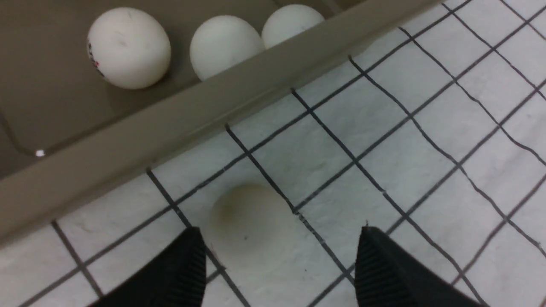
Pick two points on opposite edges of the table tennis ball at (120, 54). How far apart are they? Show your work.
Real size ≈ 3.9 cm
Opposite edges: (98, 71), (160, 24)
Size in pixels = sqrt((160 - 98)^2 + (71 - 24)^2) = 78 px
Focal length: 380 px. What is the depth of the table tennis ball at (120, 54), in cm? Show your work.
Distance = focal length * real size / size in pixels = 380 * 3.9 / 78 = 19.0 cm
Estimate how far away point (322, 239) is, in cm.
20.0
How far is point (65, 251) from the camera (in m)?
0.18
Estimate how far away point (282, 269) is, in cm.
19.0
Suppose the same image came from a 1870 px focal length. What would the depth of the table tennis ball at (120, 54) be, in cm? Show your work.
Distance = focal length * real size / size in pixels = 1870 * 3.9 / 78 = 93.5 cm
